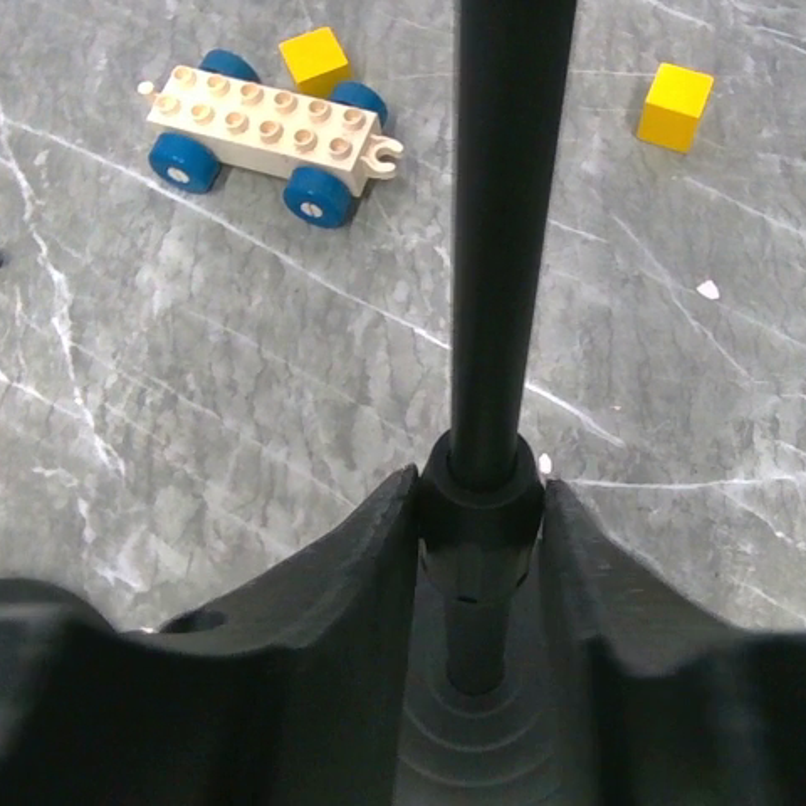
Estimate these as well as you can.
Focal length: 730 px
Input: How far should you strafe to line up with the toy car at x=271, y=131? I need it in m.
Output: Looks like 0.099 metres to the left.
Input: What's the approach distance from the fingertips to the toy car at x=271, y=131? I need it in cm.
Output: Roughly 20.2 centimetres ahead of the tips.
